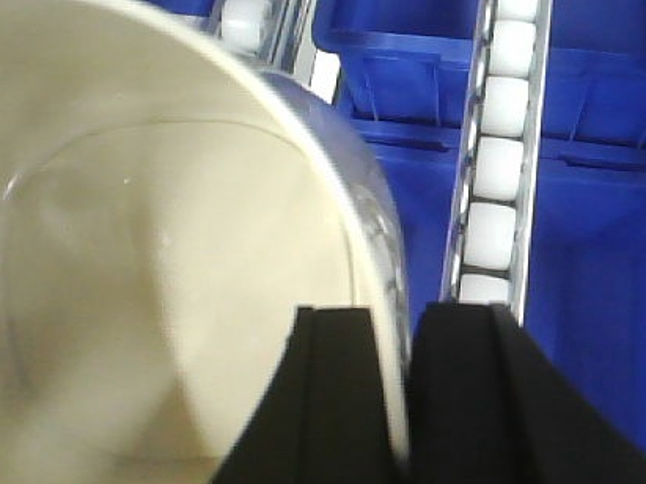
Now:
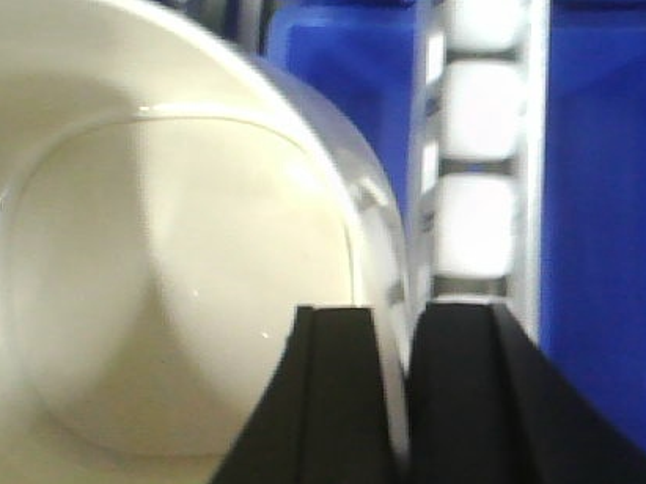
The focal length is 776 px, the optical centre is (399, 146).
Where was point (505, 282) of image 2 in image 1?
[502, 271]
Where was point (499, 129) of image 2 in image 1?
[505, 180]
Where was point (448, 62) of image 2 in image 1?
[477, 138]
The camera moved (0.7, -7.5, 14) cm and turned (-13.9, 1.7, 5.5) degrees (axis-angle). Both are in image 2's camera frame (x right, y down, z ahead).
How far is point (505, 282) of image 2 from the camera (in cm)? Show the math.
Match in image 1: (502, 271)
Lens distortion: small
Corrected for the turn = (502, 271) rotated by (13.9, -1.7, -5.5) degrees = (480, 72)
Shift in y = 72 − 282 = -210 px
Pixels from centre = 72 − 146 = -74 px
Depth = (focal length × move down − pixels from centre × move ahead) ÷ shift = (776 × (-7.5) − (-74) × 14) ÷ (-210) = (-5820 − (-1036)) ÷ (-210) = -4784 ÷ (-210) = 22.8 cm
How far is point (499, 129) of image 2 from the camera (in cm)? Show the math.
Match in image 1: (505, 180)
Lens distortion: small
Corrected for the turn = (505, 180) rotated by (13.9, -1.7, -5.5) degrees = (477, -19)
Shift in y = -19 − 129 = -148 px
Pixels from centre = -19 − 146 = -165 px
Depth = (focal length × move down − pixels from centre × move ahead) ÷ shift = (776 × (-7.5) − (-165) × 14) ÷ (-148) = (-5820 − (-2310)) ÷ (-148) = -3510 ÷ (-148) = 23.7 cm
